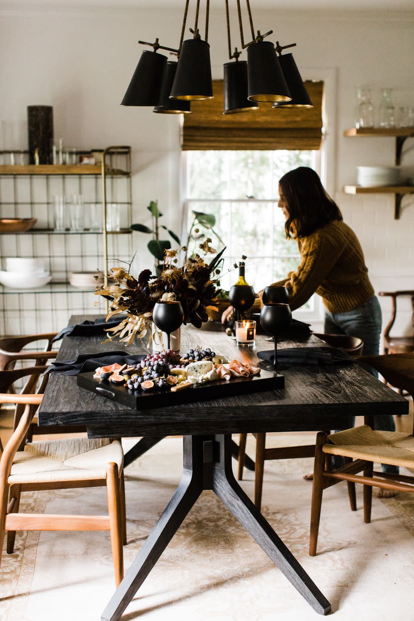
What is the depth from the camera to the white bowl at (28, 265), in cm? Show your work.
Edge pixels: (5, 264), (45, 266)
Real span across the view ≈ 27.9 cm
Span in the image = √((45 - 5)² + (266 - 264)²) = 40 px
Focal length ≈ 640 px
Distance from the camera = focal length × real span / span in the image = 640 × 27.9 / 40 = 446.4 cm
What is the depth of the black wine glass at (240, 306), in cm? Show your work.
Edge pixels: (235, 284), (240, 320)
Real span across the view ≈ 15.8 cm
Span in the image = √((240 - 235)² + (320 - 284)²) = 36 px
Distance from the camera = focal length × real span / span in the image = 640 × 15.8 / 36 = 280.9 cm
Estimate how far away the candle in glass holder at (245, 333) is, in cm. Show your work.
Edge pixels: (248, 319), (248, 347)
Real span across the view ≈ 11.2 cm
Span in the image = 347 - 319 = 28 px
Distance from the camera = focal length × real span / span in the image = 640 × 11.2 / 28 = 256.0 cm
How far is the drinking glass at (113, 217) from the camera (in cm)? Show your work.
Edge pixels: (113, 203), (113, 231)
Real span across the view ≈ 19.7 cm
Span in the image = 231 - 203 = 28 px
Distance from the camera = focal length × real span / span in the image = 640 × 19.7 / 28 = 450.3 cm
